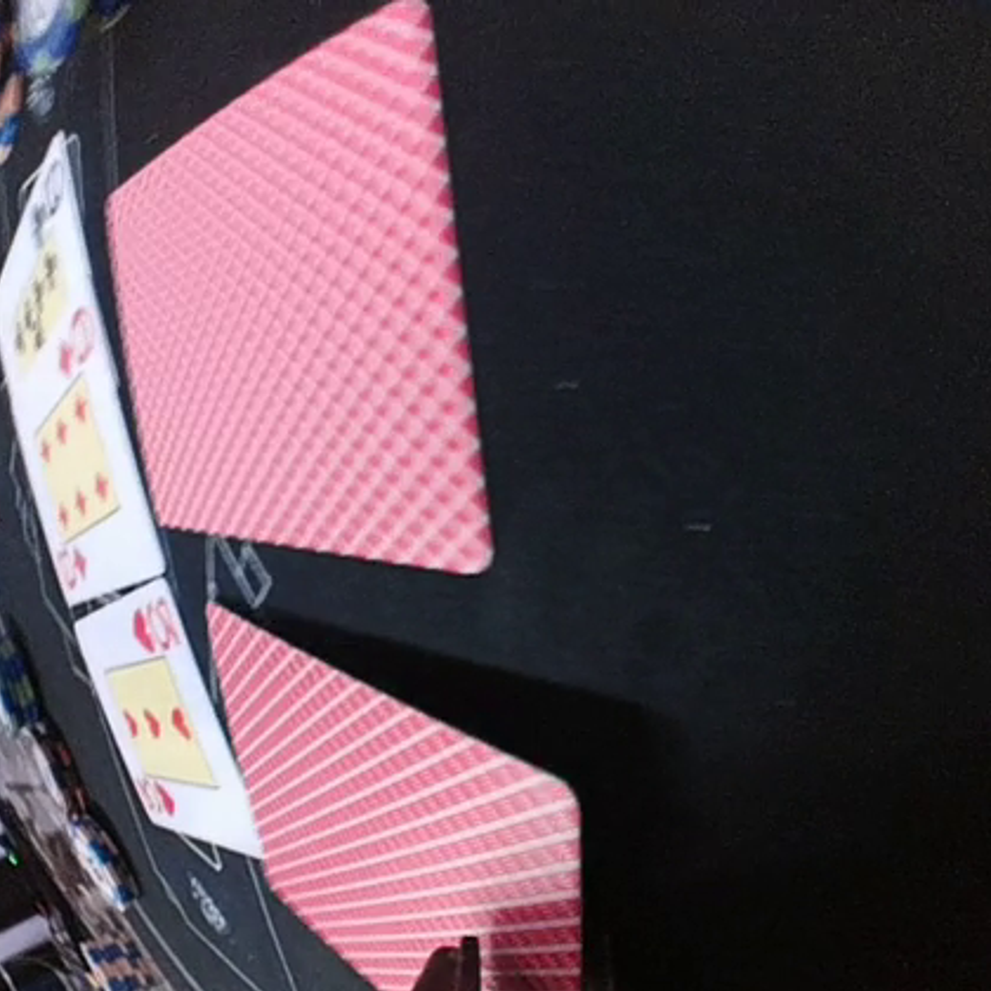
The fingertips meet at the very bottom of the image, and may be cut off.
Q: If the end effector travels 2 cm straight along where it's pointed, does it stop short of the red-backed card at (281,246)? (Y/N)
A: Y
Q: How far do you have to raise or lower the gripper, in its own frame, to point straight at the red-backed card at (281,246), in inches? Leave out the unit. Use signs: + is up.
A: 3.3
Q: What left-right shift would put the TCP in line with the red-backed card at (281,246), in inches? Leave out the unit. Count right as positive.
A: -1.3
